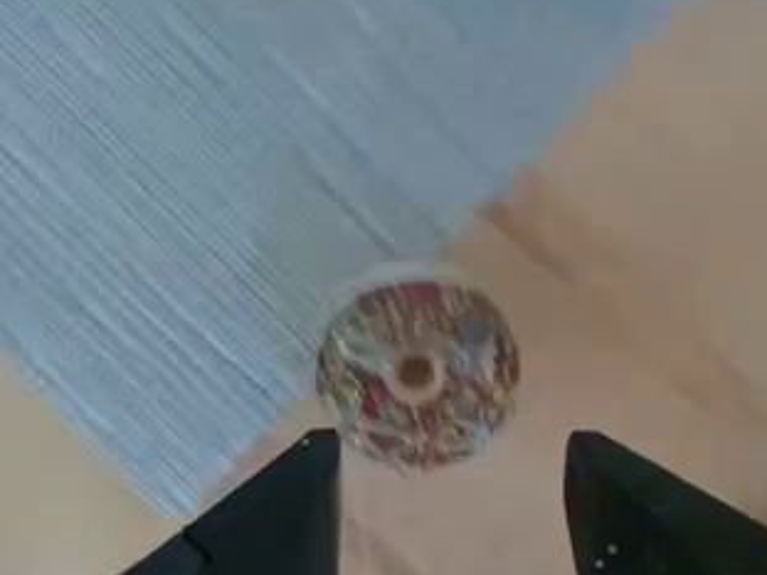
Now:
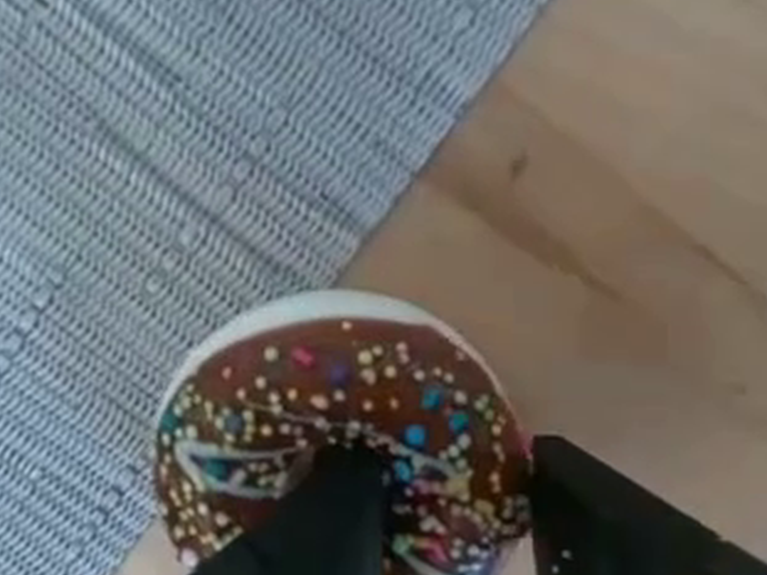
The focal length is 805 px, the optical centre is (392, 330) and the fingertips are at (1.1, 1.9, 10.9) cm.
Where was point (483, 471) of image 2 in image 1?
[501, 369]
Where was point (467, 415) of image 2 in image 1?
[497, 339]
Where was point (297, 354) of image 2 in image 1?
[412, 295]
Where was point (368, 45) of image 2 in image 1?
[461, 142]
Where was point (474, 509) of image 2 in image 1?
[494, 389]
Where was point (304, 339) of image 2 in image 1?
[416, 288]
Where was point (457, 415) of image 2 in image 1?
[493, 339]
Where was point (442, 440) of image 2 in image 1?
[483, 350]
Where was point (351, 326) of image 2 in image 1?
[441, 285]
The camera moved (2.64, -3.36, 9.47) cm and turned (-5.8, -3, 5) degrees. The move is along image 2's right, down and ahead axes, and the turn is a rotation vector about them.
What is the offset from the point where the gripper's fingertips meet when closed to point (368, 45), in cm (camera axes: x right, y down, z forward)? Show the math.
Match in image 1: (461, 142)
Lens distortion: small
With the camera's turn undone = (461, 142) rotated by (5.8, 3, -5) degrees = (485, 45)
Shift in x = 485 - 368 = 117 px
Pixels from centre = 485 - 392 = 93 px
Depth = (focal length * move right - pixels from centre * move ahead) / shift = (805 * 2.64 - 93 * 9.47) / 117 = (2125.2 - 880.71) / 117 = 1244.49 / 117 = 10.6 cm
Right of the camera = (x - centre x) * depth / focal length = (368 - 392) * 10.6 / 805 = -0.3 cm
Down from the camera = (y - centre y) * depth / focal length = (45 - 330) * 10.6 / 805 = -3.8 cm
Offset = (right, down, depth) - fingertips = (-0.3, -3.8, 10.6) - (1.1, 1.9, 10.9) = (-1.4, -5.7, -0.3) cm
Between the fingers? no
